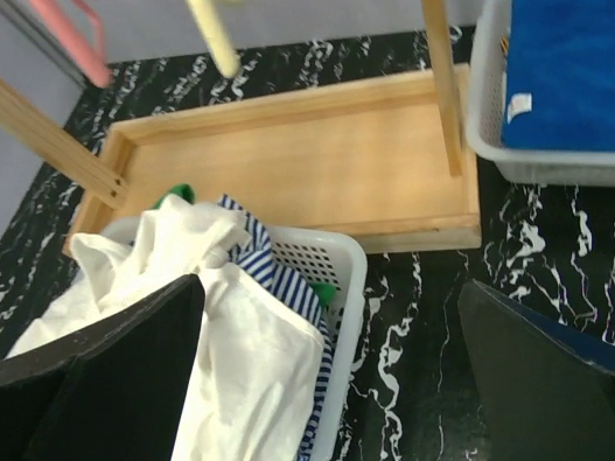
### Camera-to-point at (281, 134) range? Reply in plain English.
In camera coordinates, the point at (281, 134) has a depth of 68.6 cm.

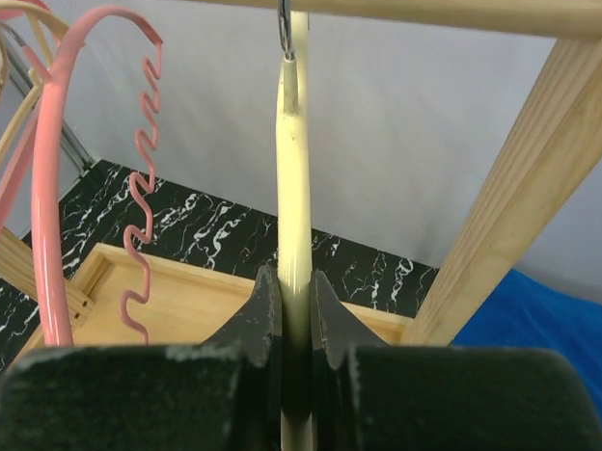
### Camera-to-point at (265, 131) range? Reply in plain English.
In camera coordinates, the point at (265, 131) has a depth of 58.2 cm.

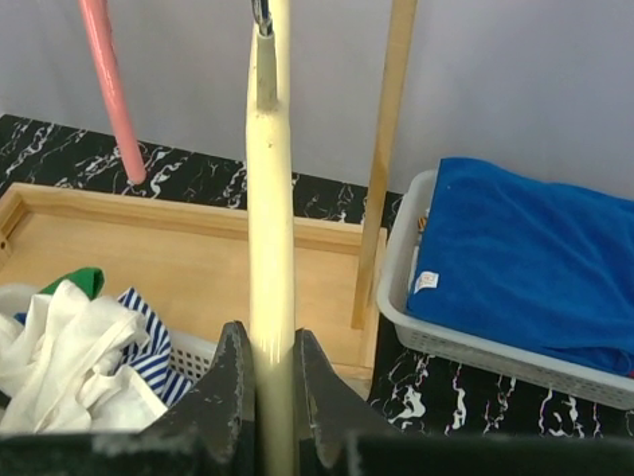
### Camera-to-point at (597, 322) range? Reply in plain English.
In camera coordinates, the point at (597, 322) has a depth of 56.5 cm.

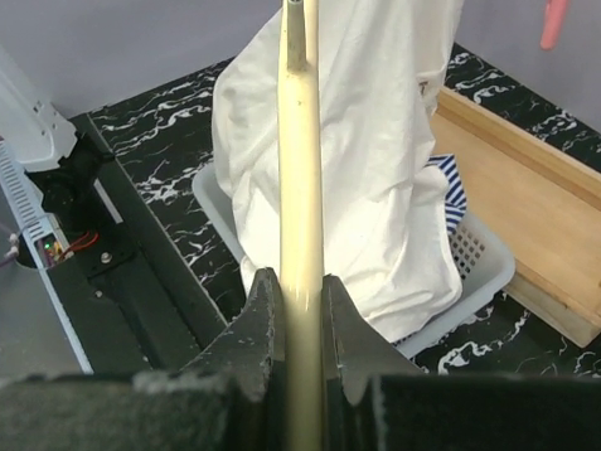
### Camera-to-point at (551, 69) range? Reply in plain English.
In camera coordinates, the point at (551, 69) has a depth of 85.5 cm.

